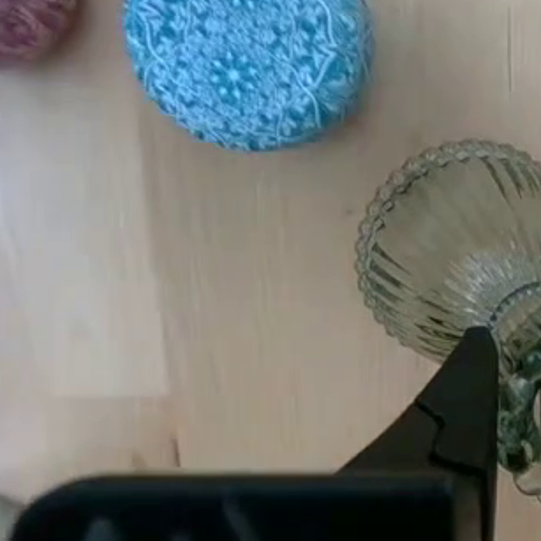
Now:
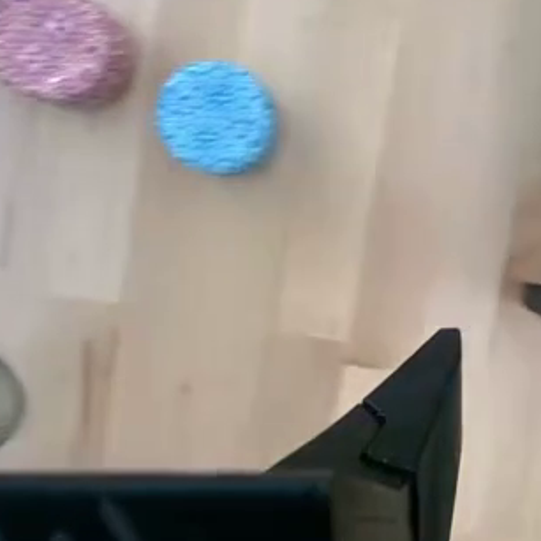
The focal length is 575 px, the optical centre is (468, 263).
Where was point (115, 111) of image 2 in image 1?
[78, 65]
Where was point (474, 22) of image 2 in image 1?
out of view
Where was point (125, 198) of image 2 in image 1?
[136, 218]
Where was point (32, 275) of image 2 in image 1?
[29, 370]
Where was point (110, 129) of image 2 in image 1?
[78, 100]
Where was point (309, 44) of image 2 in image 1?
out of view
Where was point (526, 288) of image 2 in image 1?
out of view
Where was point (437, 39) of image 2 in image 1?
out of view
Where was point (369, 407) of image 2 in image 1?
on the gripper
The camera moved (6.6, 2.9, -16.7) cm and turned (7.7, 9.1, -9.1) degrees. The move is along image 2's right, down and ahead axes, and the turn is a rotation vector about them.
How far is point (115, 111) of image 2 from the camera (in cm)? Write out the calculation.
In image 1: (78, 65)
Lens distortion: too large to triangulate
Depth by eye ≈ 33.5 cm
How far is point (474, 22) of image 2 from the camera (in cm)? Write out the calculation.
In image 1: out of view, so can't triangulate
Depth by eye ≈ 36.1 cm
